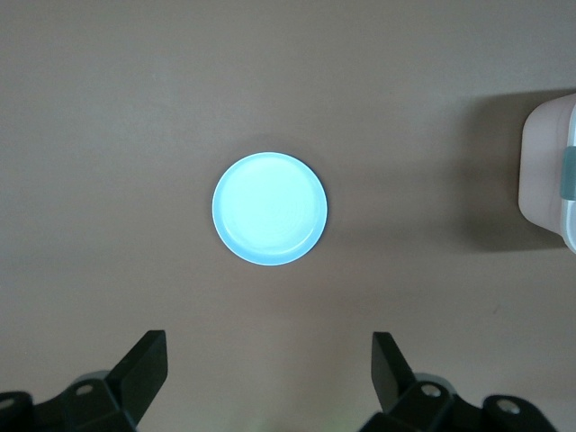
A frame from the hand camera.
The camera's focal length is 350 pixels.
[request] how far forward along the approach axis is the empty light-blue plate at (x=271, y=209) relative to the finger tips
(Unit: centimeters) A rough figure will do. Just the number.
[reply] 42
